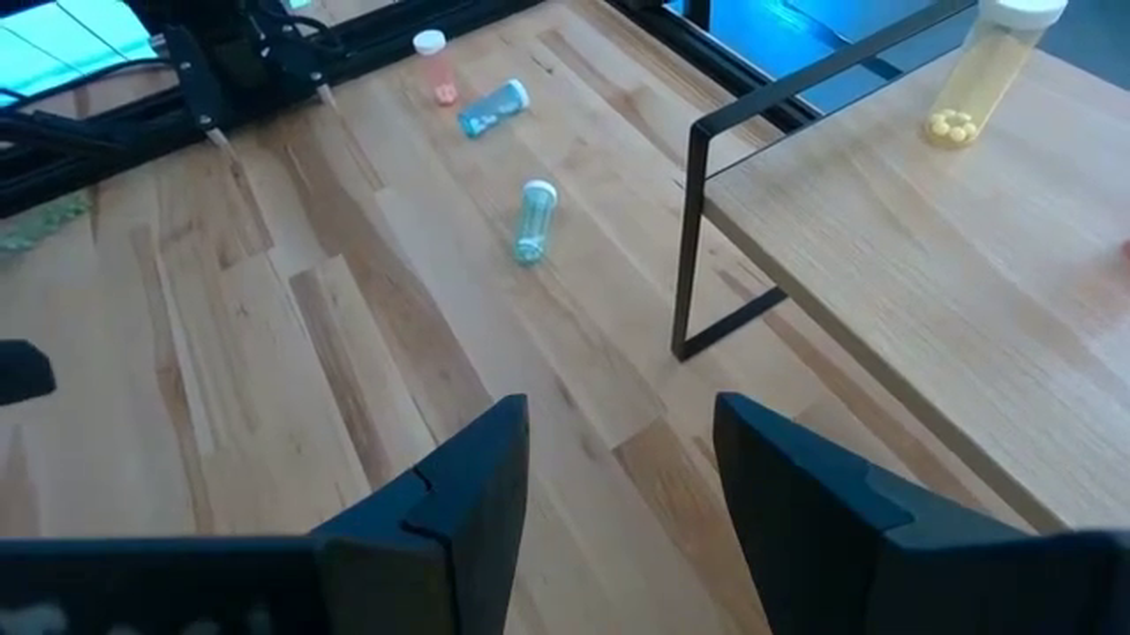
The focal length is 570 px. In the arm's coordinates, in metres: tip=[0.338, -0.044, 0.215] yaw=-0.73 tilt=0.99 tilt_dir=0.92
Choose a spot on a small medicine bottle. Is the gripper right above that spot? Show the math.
Small medicine bottle: at (994, 34)
Spot straight below the gripper: (647, 610)
Gap right in the picture ≈ 0.144 m
Gap up in the picture ≈ 0.165 m
Picture right, in the arm's axes = (cos(yaw), sin(yaw)) = (cos(-0.73), sin(-0.73)) = (0.745, -0.667)
Picture up, in the arm's axes = (-sin(yaw), cos(yaw)) = (0.667, 0.745)
Move = gap right * picture right + gap up * picture up = 0.144 * (0.745, -0.667) + 0.165 * (0.667, 0.745) = (0.217, 0.027) m
Goal = tip + move = (0.338, -0.044) + (0.217, 0.027) = (0.555, -0.017) m
Length of the move = sqrt(0.217^2 + 0.027^2) = 0.219 m
Lined up (within 0.02 m)? 0.219 >= 0.02, so no
